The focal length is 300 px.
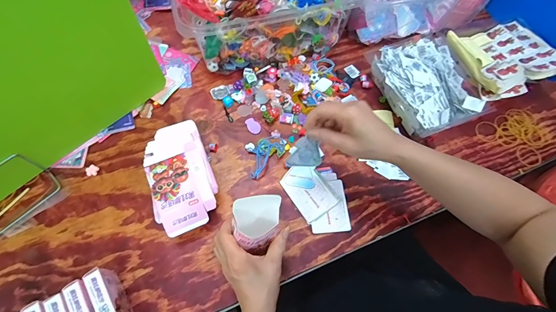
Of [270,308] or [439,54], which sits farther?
[439,54]

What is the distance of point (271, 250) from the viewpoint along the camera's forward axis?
406 millimetres

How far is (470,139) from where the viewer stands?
0.572 meters

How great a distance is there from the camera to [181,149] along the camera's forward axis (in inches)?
18.80

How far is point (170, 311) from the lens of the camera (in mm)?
438

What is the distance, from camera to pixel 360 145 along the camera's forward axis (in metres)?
0.390

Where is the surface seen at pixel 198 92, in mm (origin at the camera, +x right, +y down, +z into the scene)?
(-161, -128, 599)

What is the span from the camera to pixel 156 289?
0.448m

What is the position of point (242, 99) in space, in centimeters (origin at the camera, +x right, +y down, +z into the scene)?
(-7.1, -11.1, 58.7)

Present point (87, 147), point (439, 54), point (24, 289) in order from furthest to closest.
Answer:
point (439, 54), point (87, 147), point (24, 289)

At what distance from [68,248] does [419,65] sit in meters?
0.680

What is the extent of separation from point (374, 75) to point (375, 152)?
0.272 m

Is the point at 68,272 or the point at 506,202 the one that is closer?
the point at 506,202

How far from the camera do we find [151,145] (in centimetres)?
48.2

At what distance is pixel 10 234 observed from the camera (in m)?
0.467

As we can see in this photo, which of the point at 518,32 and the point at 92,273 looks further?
the point at 518,32

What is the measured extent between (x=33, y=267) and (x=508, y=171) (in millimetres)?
820

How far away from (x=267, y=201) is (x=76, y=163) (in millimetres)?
370

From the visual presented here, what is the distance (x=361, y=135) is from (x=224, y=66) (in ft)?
1.166

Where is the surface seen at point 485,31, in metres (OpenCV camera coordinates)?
(0.456, -0.275, 0.650)

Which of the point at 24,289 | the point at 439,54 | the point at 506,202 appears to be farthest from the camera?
the point at 439,54

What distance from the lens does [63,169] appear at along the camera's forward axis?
517 mm

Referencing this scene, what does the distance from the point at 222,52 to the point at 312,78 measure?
0.600ft
